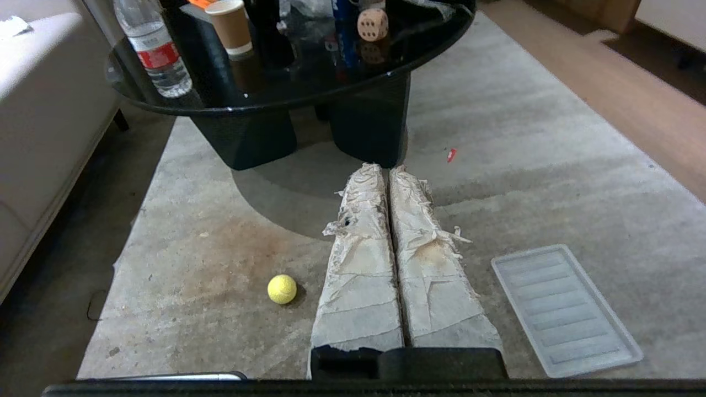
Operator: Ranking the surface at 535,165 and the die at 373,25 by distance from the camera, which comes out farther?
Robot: surface at 535,165
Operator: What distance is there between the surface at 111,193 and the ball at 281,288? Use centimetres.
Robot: 81.0
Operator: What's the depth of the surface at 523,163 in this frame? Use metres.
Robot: 1.053
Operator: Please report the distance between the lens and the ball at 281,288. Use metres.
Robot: 0.802
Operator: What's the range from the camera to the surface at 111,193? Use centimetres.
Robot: 120.8
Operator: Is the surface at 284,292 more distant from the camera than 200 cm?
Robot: Nope.
